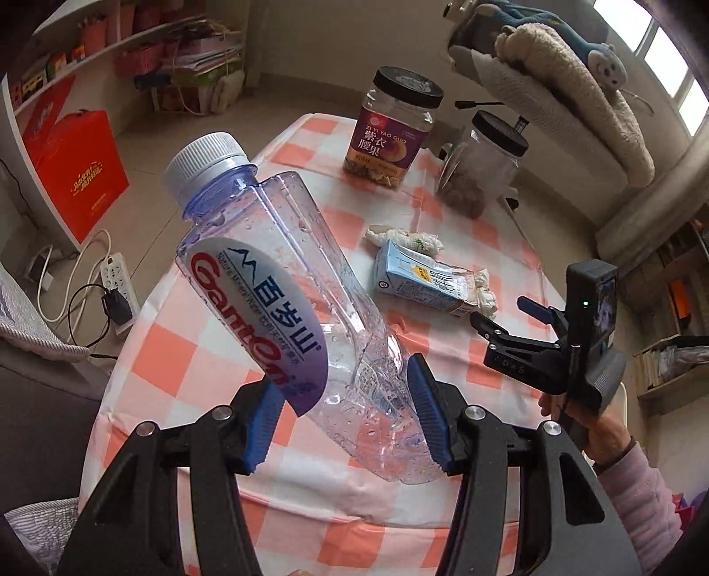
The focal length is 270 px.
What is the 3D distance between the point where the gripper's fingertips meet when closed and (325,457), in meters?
0.137

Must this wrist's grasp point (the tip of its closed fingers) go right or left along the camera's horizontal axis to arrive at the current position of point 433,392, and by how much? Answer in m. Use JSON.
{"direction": "right", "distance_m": 0.031}

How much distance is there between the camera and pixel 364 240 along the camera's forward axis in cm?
33.1

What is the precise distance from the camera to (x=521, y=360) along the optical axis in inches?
7.42

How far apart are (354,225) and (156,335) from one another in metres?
0.264

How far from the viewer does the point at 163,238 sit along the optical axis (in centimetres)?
55.7

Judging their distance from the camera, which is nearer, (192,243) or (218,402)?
(192,243)

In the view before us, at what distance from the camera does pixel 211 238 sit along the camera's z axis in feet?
0.215

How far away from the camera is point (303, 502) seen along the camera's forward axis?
0.604ft

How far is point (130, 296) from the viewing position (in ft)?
1.448

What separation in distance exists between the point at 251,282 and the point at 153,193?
816 millimetres

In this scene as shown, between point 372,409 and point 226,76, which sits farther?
point 226,76

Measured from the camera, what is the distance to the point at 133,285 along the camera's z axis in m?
0.484

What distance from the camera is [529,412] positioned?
0.893 feet

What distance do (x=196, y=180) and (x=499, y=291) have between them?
386 mm

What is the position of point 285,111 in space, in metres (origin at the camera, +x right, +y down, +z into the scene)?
(-0.263, -0.758, 0.933)

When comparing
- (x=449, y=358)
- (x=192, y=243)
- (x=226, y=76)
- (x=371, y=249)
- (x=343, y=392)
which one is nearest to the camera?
(x=192, y=243)

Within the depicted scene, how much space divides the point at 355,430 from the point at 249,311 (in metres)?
0.072

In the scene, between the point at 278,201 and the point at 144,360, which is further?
the point at 144,360

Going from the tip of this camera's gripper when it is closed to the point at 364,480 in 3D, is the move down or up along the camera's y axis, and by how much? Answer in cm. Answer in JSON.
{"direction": "down", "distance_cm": 13.4}

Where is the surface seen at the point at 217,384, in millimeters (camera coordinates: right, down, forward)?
(-119, 83, 218)

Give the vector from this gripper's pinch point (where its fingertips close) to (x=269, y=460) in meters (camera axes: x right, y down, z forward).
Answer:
(-0.068, 0.109, 0.067)

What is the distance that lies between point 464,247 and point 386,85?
249 mm

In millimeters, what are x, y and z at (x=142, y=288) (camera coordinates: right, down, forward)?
(-465, -12, 489)

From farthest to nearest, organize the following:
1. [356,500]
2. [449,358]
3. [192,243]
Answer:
[449,358] → [356,500] → [192,243]

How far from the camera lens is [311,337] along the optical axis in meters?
0.079

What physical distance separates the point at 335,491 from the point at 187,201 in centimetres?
24.0
